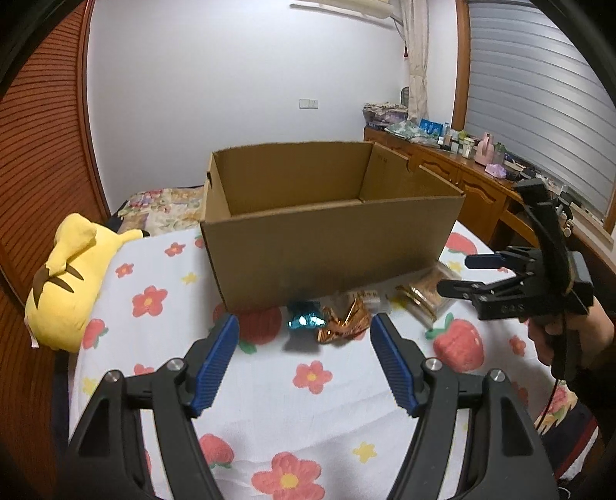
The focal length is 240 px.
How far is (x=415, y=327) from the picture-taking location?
0.244 m

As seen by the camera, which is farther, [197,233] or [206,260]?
[197,233]

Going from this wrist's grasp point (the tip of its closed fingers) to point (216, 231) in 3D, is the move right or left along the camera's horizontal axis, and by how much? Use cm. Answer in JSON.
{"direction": "left", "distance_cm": 7.0}

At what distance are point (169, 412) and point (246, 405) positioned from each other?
0.508 ft

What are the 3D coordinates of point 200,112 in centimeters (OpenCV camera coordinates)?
(-85.7, -116.5, 152.3)

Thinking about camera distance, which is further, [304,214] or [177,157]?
[177,157]

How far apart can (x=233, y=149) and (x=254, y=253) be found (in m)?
0.240

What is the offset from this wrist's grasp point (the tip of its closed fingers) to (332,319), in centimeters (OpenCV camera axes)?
(2.6, 2.9, 9.7)

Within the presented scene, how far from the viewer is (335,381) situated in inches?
7.75

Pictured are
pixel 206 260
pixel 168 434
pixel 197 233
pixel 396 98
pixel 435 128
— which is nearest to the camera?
pixel 168 434

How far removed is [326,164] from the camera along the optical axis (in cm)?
41.9

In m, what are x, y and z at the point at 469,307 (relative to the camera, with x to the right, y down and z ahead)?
(0.226, 0.072, 0.264)

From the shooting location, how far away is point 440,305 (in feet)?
0.801

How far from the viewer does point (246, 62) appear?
4.529 ft

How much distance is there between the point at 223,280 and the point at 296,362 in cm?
10.6

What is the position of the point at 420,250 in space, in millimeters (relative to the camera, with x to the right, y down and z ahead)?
(152, -7, 287)

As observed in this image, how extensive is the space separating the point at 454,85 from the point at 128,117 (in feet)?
8.846

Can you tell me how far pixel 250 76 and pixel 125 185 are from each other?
1445 mm

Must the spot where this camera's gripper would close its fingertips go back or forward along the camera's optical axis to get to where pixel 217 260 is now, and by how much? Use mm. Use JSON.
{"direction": "forward", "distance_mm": 64}

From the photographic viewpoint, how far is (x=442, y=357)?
0.210 metres

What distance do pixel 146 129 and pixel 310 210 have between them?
6.778 feet

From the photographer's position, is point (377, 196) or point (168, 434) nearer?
point (168, 434)

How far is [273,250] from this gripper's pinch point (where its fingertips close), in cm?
8.9

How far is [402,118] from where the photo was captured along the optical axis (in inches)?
69.54

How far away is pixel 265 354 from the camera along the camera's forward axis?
0.218 meters

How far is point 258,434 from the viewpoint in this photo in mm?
153

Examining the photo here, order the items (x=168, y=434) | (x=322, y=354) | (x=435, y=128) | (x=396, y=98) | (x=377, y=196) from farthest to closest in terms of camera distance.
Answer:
(x=396, y=98) > (x=435, y=128) > (x=377, y=196) > (x=322, y=354) > (x=168, y=434)
